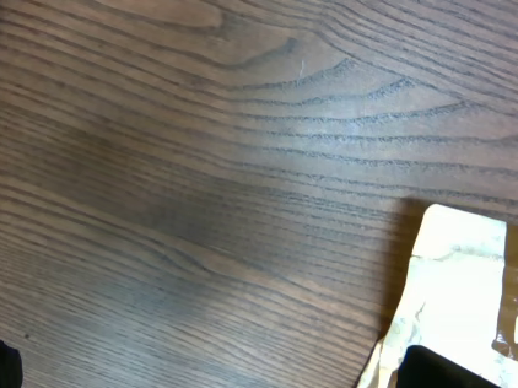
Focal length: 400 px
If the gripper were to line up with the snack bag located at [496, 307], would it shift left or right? Right.
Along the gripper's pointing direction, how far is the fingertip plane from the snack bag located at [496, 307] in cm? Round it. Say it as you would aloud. Ten centimetres.
